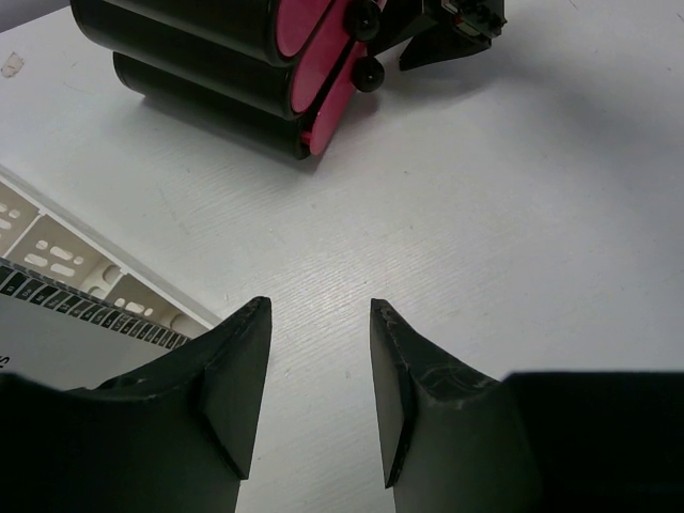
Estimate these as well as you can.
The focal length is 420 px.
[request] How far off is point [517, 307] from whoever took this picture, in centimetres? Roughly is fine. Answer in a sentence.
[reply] Point [517, 307] lies at roughly 35 cm from the camera.
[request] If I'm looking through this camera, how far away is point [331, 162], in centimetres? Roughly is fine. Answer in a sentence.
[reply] The camera is separated from point [331, 162] by 39 cm.
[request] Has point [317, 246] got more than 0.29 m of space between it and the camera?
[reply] yes
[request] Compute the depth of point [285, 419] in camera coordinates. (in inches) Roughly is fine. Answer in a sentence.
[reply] The range from the camera to point [285, 419] is 13 in.
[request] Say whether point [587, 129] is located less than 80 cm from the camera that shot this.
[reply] yes
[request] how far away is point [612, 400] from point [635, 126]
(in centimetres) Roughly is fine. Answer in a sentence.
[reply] The actual distance between point [635, 126] and point [612, 400] is close to 46 cm.
